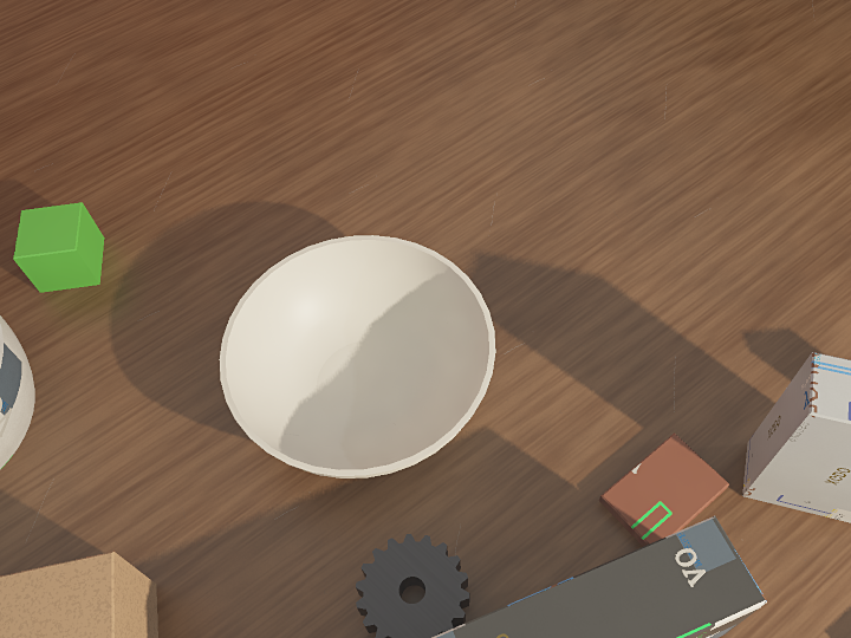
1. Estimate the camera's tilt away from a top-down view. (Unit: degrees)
32°
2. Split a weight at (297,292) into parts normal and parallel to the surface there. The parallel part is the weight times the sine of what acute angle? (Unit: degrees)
60°
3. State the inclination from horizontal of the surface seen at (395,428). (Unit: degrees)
6°
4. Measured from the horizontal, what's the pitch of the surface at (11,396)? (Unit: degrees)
87°
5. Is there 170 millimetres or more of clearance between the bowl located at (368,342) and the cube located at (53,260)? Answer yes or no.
No
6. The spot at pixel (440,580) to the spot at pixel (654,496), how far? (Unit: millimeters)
112 millimetres
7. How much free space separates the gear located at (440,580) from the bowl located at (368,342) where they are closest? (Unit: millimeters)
30 millimetres
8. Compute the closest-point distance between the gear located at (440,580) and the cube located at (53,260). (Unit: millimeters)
239 millimetres
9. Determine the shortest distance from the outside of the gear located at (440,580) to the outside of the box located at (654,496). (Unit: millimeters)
76 millimetres
